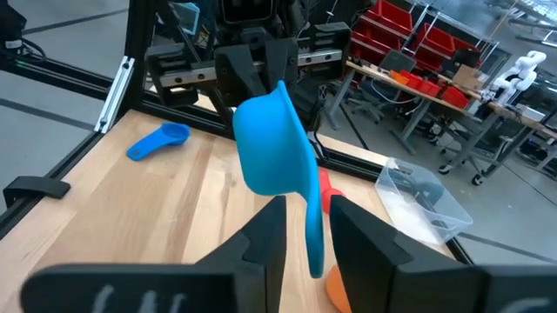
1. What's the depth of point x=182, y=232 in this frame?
about 38.1 cm
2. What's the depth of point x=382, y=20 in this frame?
about 368.2 cm
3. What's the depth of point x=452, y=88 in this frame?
about 308.2 cm
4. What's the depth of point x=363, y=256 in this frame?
about 7.4 cm
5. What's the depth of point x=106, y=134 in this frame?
about 48.3 cm
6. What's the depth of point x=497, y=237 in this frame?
about 248.0 cm
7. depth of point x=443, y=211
about 62.9 cm
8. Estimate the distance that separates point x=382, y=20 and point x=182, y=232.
about 408.7 cm
